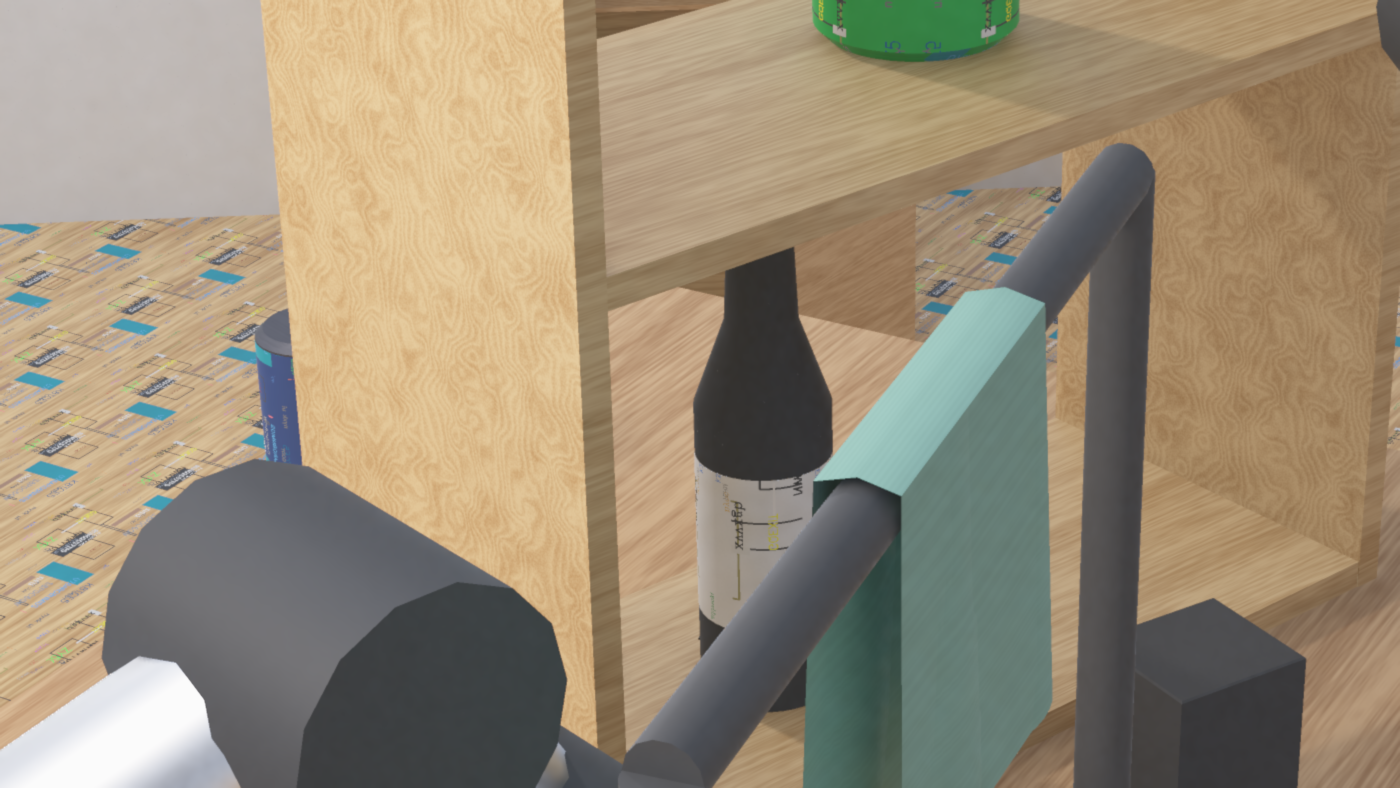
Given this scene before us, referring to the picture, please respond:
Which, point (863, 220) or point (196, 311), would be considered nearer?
point (863, 220)

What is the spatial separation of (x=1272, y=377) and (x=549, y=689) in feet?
2.018

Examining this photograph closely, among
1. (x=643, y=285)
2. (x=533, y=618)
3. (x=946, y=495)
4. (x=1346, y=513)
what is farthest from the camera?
(x=1346, y=513)

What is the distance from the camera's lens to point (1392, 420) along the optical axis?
11.287 ft

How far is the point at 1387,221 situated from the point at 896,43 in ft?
0.849

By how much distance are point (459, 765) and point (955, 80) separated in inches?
17.64

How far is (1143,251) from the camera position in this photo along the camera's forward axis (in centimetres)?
107.7

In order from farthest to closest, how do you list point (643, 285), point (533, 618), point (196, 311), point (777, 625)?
point (196, 311)
point (643, 285)
point (533, 618)
point (777, 625)

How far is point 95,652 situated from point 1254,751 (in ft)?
1.794

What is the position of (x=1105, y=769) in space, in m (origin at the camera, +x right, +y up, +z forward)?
(0.149, -0.138, 1.166)

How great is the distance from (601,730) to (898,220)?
89.56 inches

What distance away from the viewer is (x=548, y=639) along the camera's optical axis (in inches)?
38.94

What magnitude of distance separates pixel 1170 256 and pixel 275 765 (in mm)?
716

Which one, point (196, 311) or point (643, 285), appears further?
point (196, 311)

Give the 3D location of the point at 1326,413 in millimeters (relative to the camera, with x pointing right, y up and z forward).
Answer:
(295, -9, 1491)

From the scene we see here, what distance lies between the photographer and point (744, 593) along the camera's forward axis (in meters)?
1.371

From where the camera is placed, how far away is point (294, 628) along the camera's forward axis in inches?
37.47

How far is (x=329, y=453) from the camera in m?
1.321

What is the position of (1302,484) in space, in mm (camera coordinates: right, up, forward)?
(288, -43, 1517)

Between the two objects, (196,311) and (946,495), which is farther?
(196,311)

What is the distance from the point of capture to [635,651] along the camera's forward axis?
1.445 m

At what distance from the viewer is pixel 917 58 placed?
1.329 meters

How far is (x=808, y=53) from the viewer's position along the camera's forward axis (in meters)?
1.344
